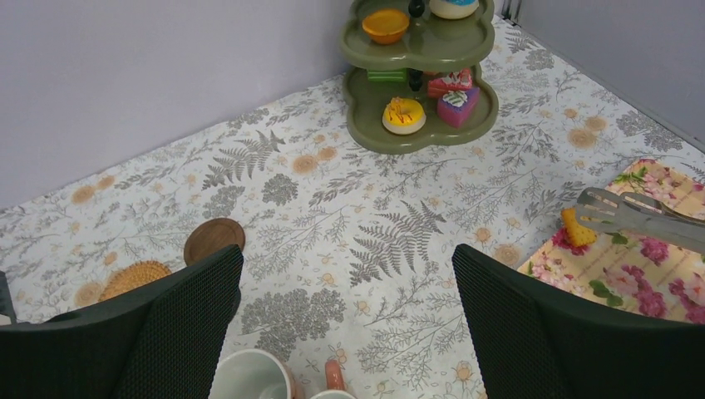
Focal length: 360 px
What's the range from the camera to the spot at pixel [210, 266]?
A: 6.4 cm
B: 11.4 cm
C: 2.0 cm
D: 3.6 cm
B

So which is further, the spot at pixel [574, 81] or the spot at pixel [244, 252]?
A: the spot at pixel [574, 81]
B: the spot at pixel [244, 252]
A

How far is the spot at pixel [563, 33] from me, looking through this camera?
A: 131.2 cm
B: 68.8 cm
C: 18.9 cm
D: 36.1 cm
B

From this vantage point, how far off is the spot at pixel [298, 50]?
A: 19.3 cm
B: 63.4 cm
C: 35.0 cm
B

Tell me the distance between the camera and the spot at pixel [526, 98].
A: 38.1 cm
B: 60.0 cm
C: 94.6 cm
B

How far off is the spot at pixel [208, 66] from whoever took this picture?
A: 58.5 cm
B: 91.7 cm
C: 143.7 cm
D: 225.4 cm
A

